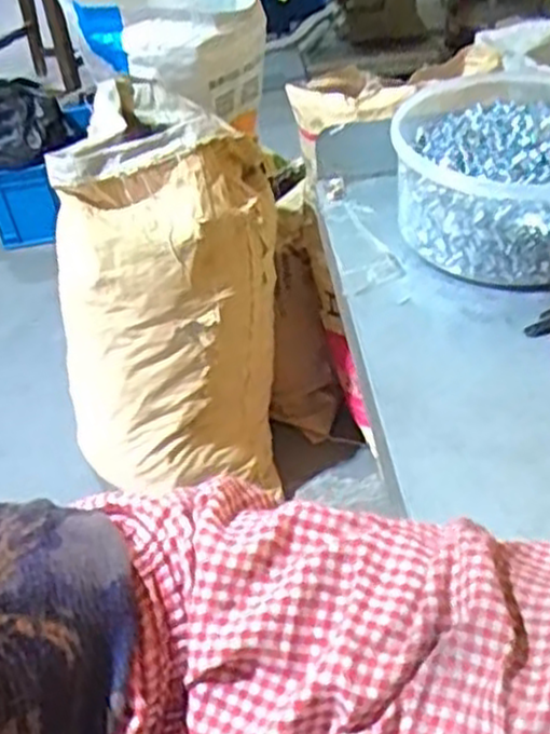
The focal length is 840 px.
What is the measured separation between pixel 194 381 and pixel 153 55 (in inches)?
23.34

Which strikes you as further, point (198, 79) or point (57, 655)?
point (198, 79)

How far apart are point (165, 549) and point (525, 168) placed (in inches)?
13.12

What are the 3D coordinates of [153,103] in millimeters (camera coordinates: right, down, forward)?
(-201, -439, 1443)

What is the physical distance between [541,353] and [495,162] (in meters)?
0.127

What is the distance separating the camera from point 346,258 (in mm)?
529

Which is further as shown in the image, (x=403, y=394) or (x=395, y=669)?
(x=403, y=394)

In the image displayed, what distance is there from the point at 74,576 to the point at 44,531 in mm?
19

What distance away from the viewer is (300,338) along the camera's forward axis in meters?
1.622

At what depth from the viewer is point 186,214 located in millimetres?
1177

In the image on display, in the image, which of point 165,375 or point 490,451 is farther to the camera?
point 165,375

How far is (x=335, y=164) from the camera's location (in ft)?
1.948

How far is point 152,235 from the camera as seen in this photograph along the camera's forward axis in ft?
3.877

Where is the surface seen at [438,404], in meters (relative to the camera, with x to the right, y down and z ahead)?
(0.081, 0.019, 0.416)

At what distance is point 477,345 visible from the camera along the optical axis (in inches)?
17.77

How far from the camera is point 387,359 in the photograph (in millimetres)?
443

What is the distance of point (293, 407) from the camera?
1.647 meters

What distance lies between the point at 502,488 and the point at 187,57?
4.302ft

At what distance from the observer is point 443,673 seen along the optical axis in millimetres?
235

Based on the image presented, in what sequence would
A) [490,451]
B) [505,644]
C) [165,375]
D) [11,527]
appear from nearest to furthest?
[505,644] → [11,527] → [490,451] → [165,375]

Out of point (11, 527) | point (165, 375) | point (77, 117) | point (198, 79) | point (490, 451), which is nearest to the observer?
point (11, 527)

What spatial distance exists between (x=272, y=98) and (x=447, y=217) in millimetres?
2253

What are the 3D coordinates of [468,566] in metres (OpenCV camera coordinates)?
(0.058, 0.059, 0.246)
